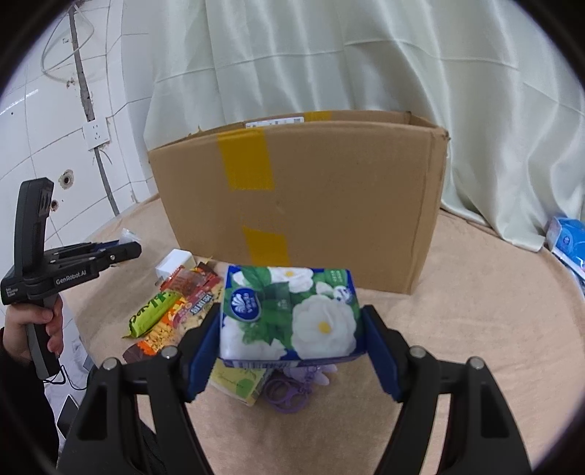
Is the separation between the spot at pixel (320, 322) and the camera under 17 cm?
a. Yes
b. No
a
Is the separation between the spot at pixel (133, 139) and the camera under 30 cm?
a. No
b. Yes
a
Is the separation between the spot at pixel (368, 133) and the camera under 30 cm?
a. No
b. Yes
b
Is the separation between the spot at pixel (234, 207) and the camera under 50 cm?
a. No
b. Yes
b
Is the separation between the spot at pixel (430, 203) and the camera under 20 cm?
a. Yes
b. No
a
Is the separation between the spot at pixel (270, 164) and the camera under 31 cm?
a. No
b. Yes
b
